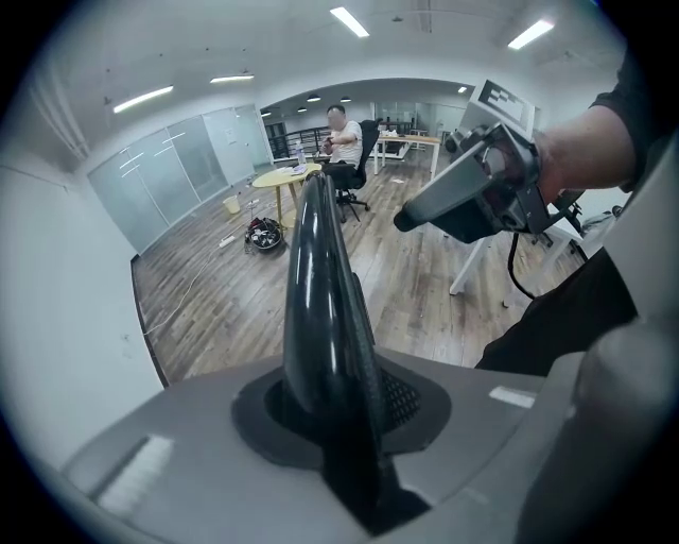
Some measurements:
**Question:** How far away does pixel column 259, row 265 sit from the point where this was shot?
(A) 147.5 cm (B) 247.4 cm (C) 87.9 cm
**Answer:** A

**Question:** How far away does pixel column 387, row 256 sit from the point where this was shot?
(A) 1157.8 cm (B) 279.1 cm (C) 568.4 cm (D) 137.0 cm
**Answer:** D

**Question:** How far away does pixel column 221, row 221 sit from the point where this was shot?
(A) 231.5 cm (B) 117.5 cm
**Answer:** A

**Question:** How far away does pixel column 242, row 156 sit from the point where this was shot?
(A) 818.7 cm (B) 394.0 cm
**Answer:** B

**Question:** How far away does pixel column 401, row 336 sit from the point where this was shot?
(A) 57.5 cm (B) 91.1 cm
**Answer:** B

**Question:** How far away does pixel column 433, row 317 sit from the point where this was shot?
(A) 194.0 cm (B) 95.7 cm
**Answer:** B

